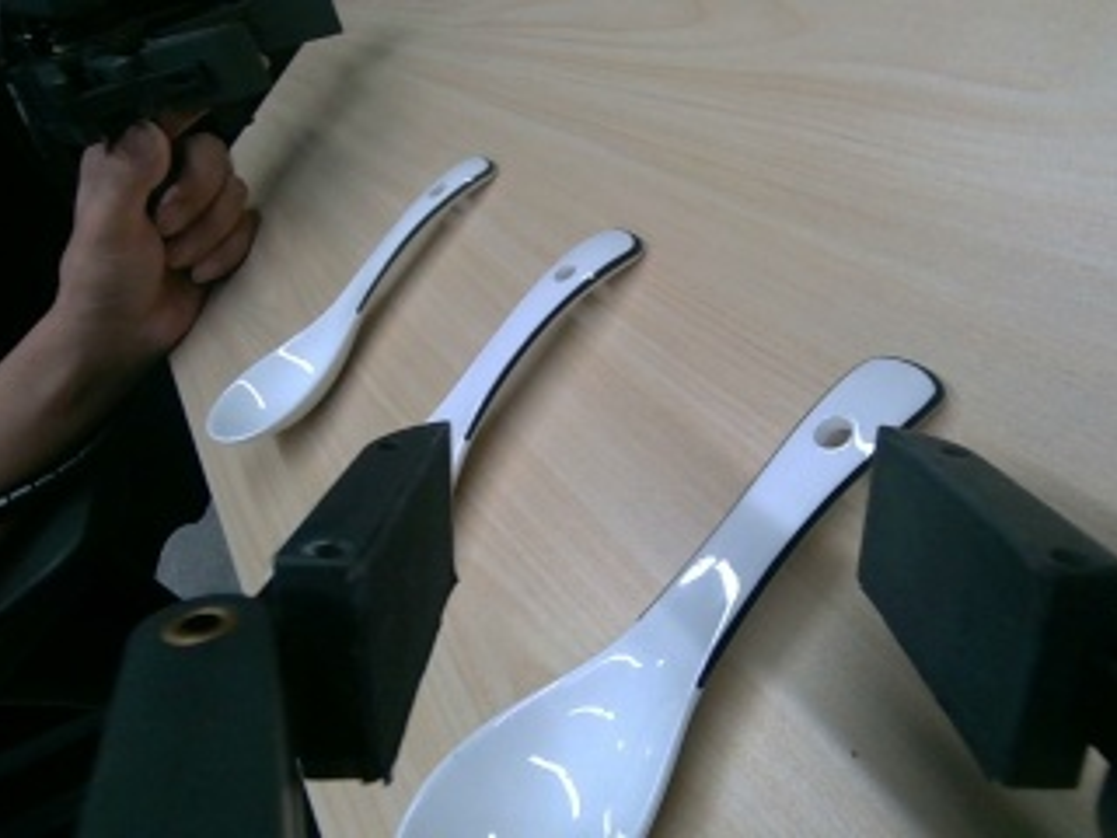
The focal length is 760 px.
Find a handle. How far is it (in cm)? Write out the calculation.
Pixel: (888, 392)
Opposite edges: (680, 638), (908, 365)
Span in the image = √((908 - 680)² + (638 - 365)²) = 356 px
True span ≈ 6.4 cm
Distance from the camera = focal length · true span / span in the image = 760 · 6.4 / 356 = 13.7 cm
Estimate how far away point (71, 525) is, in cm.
37.2
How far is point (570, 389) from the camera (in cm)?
19.5
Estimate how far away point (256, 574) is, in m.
0.25
